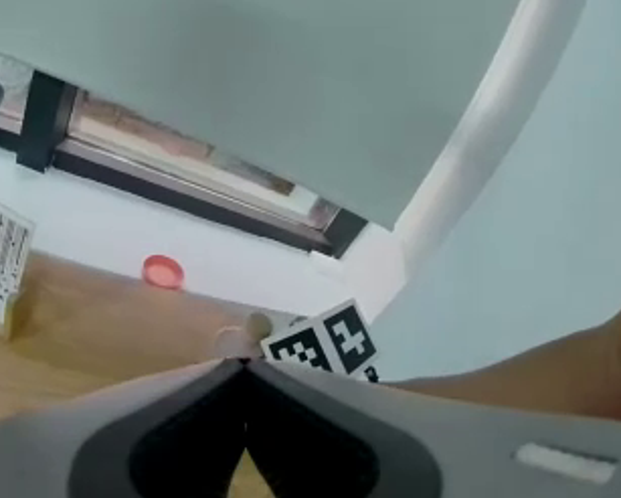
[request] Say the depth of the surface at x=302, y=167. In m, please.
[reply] 0.678 m
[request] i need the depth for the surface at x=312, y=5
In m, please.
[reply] 0.492 m
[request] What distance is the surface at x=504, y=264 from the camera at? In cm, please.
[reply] 68.3 cm
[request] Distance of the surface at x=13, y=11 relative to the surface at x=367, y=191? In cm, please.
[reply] 88.0 cm
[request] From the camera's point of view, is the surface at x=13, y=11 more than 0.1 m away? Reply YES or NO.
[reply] YES
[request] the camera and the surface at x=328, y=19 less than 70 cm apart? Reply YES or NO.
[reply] YES
